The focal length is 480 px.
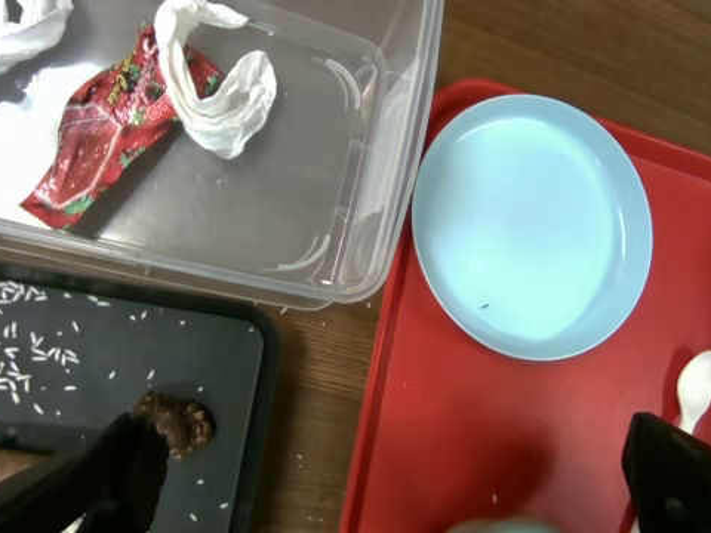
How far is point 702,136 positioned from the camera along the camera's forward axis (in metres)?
0.38

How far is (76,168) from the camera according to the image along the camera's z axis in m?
0.28

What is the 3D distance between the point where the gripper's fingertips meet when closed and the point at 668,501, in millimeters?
50

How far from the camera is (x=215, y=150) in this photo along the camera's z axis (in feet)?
0.95

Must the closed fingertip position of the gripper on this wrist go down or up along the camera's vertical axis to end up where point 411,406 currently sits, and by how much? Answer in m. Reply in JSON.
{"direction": "down", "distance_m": 0.057}

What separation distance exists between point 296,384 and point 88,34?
247 mm

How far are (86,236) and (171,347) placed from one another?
0.263 feet

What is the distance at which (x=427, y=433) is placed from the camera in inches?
12.27

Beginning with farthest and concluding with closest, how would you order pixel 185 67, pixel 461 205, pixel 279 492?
pixel 461 205 > pixel 279 492 > pixel 185 67

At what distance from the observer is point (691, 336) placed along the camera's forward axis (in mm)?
355

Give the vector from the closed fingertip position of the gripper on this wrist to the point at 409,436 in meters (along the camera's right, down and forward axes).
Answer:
(0.029, 0.076, 0.215)

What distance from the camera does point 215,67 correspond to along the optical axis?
0.30m

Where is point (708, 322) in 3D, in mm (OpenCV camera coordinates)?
(283, 44, 359)

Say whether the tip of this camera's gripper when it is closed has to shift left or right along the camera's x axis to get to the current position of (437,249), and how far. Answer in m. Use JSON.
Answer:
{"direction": "right", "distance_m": 0.049}

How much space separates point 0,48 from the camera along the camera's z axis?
0.28 m

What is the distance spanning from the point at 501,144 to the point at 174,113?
0.715 ft

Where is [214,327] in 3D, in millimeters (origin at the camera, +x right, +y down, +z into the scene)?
(-84, 37, 297)

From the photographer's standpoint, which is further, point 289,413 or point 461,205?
point 461,205

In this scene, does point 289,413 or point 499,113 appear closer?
point 289,413

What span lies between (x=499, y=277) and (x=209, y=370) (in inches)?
7.83

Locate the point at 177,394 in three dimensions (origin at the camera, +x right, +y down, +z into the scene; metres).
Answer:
(-0.104, 0.075, 0.289)

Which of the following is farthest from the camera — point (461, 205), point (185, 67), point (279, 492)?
point (461, 205)

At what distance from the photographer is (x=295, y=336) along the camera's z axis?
308 millimetres

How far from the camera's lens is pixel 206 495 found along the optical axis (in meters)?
0.29

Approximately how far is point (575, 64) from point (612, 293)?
18.4 centimetres

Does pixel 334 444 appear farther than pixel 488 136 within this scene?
No
